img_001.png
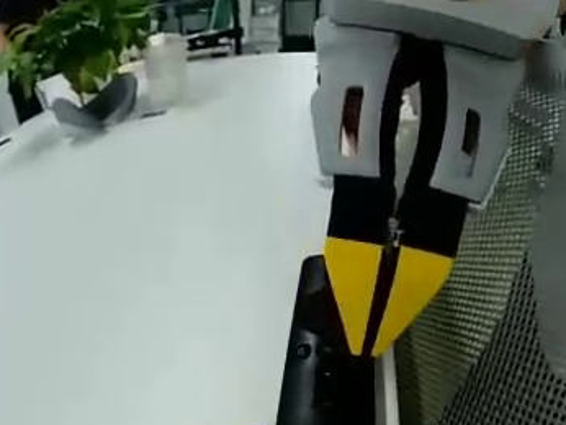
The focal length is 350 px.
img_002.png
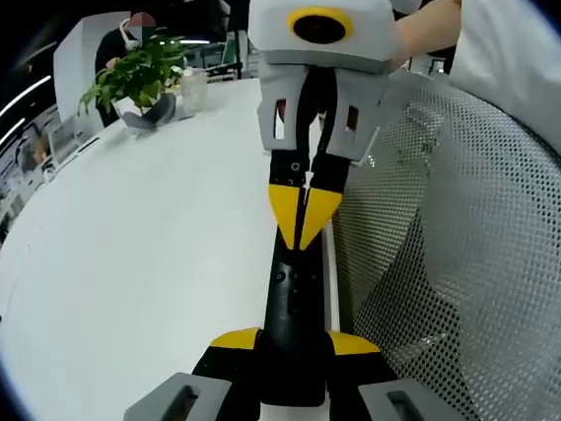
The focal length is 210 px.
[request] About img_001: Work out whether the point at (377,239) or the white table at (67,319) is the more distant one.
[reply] The white table at (67,319).
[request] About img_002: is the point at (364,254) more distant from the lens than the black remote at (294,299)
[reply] Yes.
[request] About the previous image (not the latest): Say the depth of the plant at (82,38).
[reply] 0.498m.
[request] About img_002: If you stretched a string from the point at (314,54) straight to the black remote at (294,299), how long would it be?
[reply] 0.140m.
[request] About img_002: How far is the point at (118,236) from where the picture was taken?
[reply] 0.191m.
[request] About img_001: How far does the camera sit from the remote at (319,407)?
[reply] 0.112m.
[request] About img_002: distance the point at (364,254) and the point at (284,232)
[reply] 0.093m.
